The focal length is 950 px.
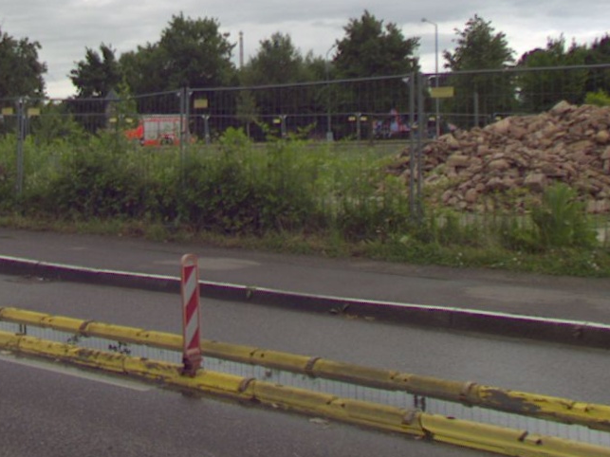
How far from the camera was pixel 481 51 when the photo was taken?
78.5 metres

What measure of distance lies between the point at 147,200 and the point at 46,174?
142 inches

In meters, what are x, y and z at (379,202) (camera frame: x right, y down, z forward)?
(0.82, -0.31, 11.39)

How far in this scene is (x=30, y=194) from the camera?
1484cm

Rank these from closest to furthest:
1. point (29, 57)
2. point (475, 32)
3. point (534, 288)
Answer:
1. point (534, 288)
2. point (29, 57)
3. point (475, 32)

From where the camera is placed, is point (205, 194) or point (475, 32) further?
point (475, 32)

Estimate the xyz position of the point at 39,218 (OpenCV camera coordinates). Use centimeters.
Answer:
(-418, -12, 1460)

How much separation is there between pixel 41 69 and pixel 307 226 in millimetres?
60422

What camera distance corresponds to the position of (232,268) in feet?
34.1

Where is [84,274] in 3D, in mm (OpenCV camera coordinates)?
(-2403, 505, 10262)

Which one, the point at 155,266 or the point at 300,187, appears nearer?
the point at 155,266

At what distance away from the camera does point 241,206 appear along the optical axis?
41.0 ft

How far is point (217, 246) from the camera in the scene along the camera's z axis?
39.5 feet

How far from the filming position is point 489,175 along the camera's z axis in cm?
1892

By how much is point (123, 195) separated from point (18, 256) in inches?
107

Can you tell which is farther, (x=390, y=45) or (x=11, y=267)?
(x=390, y=45)

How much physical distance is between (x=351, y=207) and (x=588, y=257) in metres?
2.74

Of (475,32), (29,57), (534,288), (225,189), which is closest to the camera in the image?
(534,288)

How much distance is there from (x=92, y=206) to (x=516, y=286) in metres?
6.92

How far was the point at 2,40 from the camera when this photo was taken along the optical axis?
225ft

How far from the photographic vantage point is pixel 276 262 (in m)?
11.0

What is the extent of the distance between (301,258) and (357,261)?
25.8 inches

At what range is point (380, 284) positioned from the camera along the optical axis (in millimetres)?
9538
